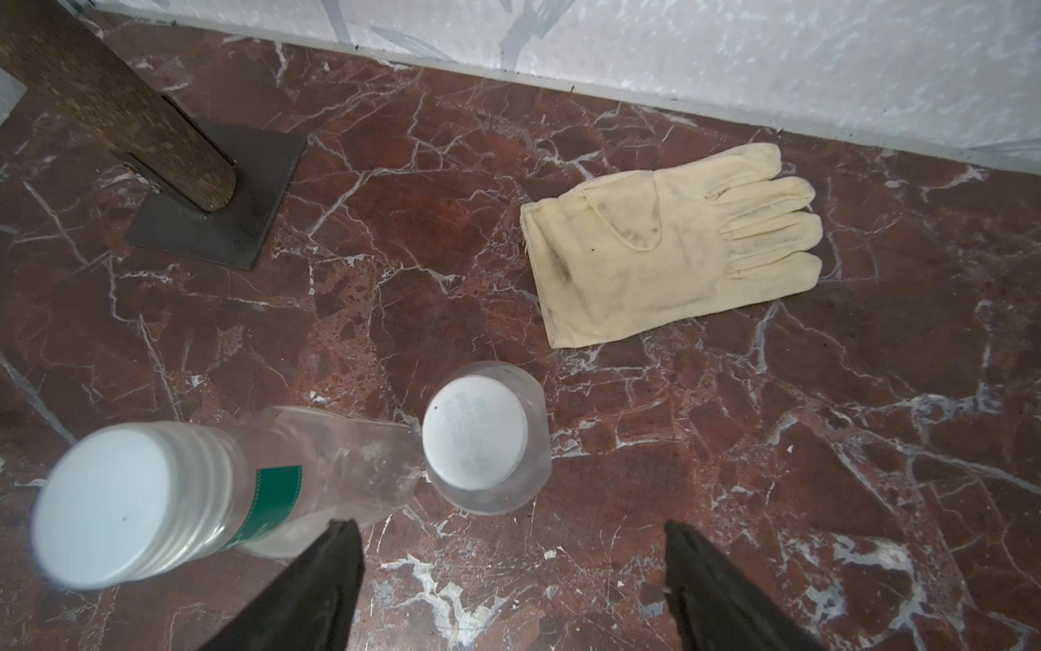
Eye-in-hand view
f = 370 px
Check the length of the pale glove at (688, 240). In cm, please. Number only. 23.3
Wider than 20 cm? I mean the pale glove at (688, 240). No
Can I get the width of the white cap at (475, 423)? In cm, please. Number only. 3.9
